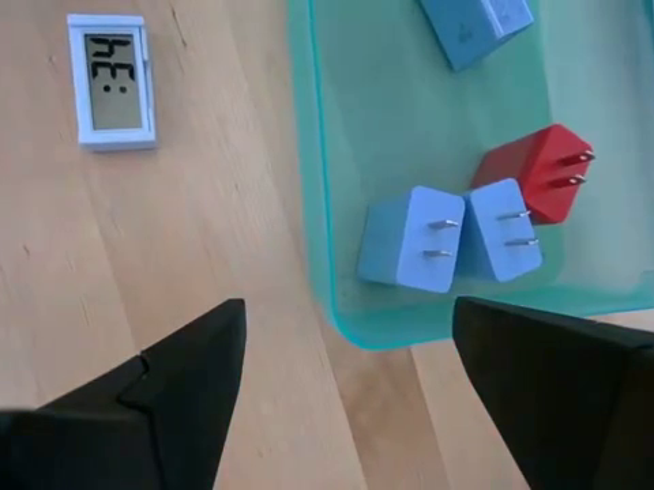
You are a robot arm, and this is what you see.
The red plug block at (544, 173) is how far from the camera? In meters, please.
Roughly 0.218 meters.
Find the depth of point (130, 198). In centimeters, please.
Roughly 22.2 centimeters.
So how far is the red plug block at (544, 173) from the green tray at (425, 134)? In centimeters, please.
Roughly 7.4 centimeters.
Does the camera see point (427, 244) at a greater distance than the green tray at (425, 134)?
Nope.
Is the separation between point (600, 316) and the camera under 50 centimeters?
Yep.
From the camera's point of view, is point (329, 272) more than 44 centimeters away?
Nope.
